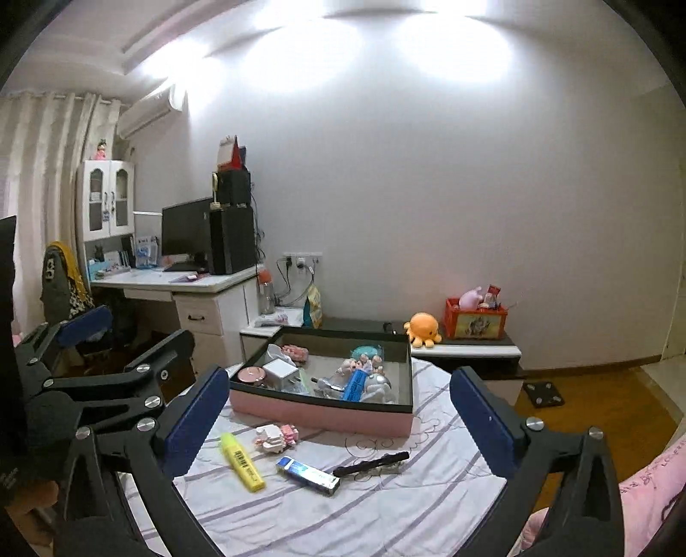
Prompt: For the log: distance between the striped cloth seen at (386, 506) and the pink box seen at (322, 414)? Roughly is fine. Write numbers in words.
Response: sixteen centimetres

Prompt: What is the true 3D distance from the spot at pixel (317, 406) to the spot at pixel (501, 284)? Roughly is fine. Write numbers in words.
Response: one hundred forty-three centimetres

Prompt: How much larger is the depth of the spot at pixel (380, 82) than that of the pink box seen at (322, 414)? Roughly is fine. Write numbers in words.
Response: eighty-three centimetres

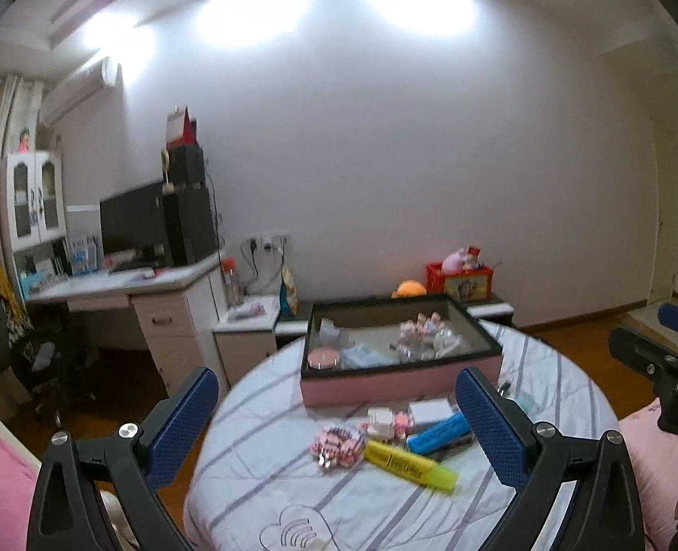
Prompt: For the log: distance between the striped white quilt seen at (388, 529) and the yellow highlighter seen at (411, 461)? Roughly is fine. Write numbers in words.
Response: seven centimetres

Prompt: What is the true 3D distance from the monitor seen at (132, 231) to the blue highlighter seen at (439, 433)? Roughly is fine. Write numbers in words.
Response: one hundred sixty-nine centimetres

Prompt: How much larger is the depth of the spot at pixel (399, 424) than that of the yellow highlighter seen at (411, 461)? Roughly is fine. Write numbers in words.
Response: six centimetres

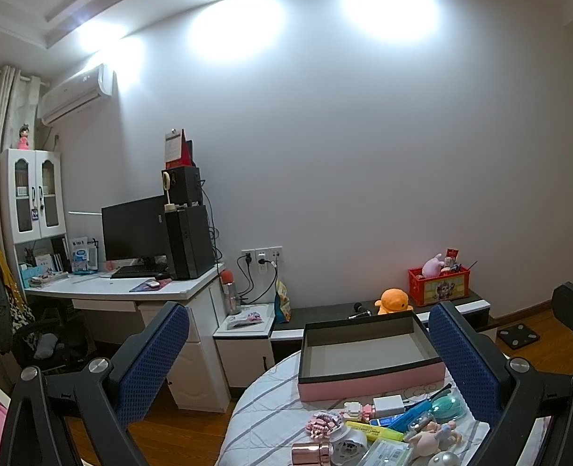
Prompt: For the log: distance between the pink box seen at (367, 361) and the spot at pixel (300, 45)? Roughly is fine. Write numbers in words.
Response: one hundred seventy-two centimetres

Prompt: What is the true 3D distance from the spot at pixel (325, 37) to the striped round table seen at (262, 441)? Roughly is fine. Write numbers in words.
Response: one hundred ninety-three centimetres

Prompt: How much larger is the depth of the spot at pixel (243, 2) than that of the pink box seen at (367, 361)? Roughly is fine. Write numbers in words.
Response: ninety-four centimetres

